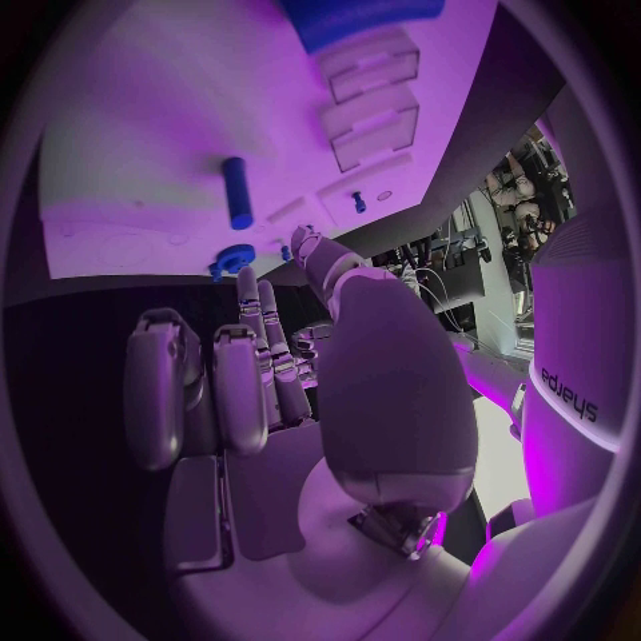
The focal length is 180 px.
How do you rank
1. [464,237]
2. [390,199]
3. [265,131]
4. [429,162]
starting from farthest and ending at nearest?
[464,237] > [390,199] > [429,162] > [265,131]

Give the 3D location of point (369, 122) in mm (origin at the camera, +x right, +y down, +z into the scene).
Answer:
(36, -107, 91)

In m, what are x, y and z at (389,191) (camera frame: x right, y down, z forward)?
(0.100, -0.138, 0.209)

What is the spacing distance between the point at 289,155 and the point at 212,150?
6.0cm

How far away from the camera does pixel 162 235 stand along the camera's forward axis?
0.448ft

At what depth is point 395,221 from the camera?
1.203 feet

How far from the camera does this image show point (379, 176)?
0.561 feet

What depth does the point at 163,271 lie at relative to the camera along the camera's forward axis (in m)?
0.20

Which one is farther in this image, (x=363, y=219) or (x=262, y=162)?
(x=363, y=219)

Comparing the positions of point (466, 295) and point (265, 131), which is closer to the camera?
point (265, 131)

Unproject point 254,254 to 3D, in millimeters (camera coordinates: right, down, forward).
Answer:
(-90, -78, 253)

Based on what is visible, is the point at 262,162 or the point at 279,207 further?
the point at 279,207

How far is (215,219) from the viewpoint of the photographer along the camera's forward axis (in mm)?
160

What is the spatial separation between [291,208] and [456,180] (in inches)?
11.53

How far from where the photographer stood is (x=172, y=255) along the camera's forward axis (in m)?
0.18

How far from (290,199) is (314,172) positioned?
40 mm

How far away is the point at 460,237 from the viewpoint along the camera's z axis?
3.478 ft

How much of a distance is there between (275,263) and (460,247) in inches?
60.68

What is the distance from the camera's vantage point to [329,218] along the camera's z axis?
0.25 m

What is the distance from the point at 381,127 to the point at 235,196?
107 millimetres

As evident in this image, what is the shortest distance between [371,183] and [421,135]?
0.07m

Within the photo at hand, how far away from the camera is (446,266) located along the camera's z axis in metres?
1.23

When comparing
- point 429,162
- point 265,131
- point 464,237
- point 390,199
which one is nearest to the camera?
point 265,131
